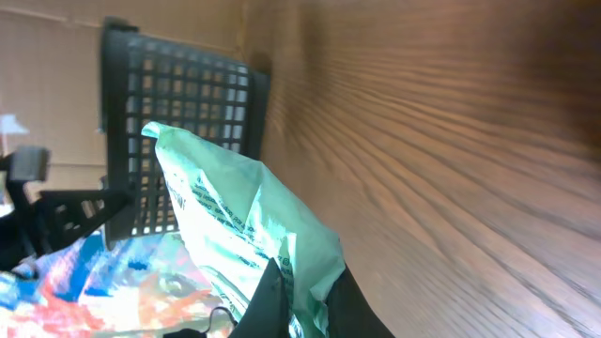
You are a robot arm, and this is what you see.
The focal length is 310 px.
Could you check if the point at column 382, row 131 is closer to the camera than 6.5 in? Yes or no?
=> no
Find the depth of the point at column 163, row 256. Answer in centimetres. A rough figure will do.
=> 108 cm
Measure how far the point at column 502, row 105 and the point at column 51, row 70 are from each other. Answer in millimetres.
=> 1010 mm
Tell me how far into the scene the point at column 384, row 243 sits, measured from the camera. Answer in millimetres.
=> 252 mm
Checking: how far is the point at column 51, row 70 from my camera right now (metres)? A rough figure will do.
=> 0.79 m
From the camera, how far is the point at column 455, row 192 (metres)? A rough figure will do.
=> 0.19 m
